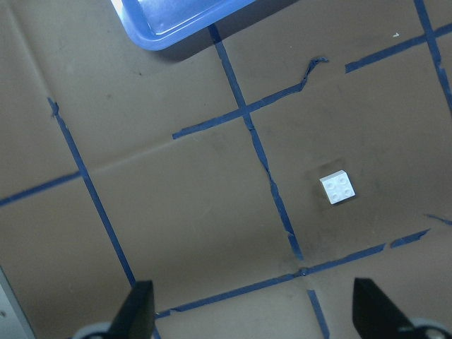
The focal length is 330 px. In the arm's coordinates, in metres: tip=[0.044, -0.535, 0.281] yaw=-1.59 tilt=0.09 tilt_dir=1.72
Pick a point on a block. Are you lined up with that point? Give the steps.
Block: at (336, 183)
Going straight down, the gripper lands at: (255, 189)
Gap right in the image: about 0.102 m
Gap up in the image: about 0.011 m
Image right, in the arm's axes = (cos(yaw), sin(yaw)) = (cos(-1.59), sin(-1.59)) = (-0.019, -1.000)
Image up, in the arm's axes = (-sin(yaw), cos(yaw)) = (1.000, -0.019)
Move = gap right * image right + gap up * image up = 0.102 * (-0.019, -1.000) + 0.011 * (1.000, -0.019) = (0.009, -0.102) m
Target = tip + move = (0.044, -0.535) + (0.009, -0.102) = (0.053, -0.637) m
Length of the move = sqrt(0.009^2 + (-0.102)^2) = 0.102 m
Lined up (within 0.02 m)? 0.102 >= 0.02, so no
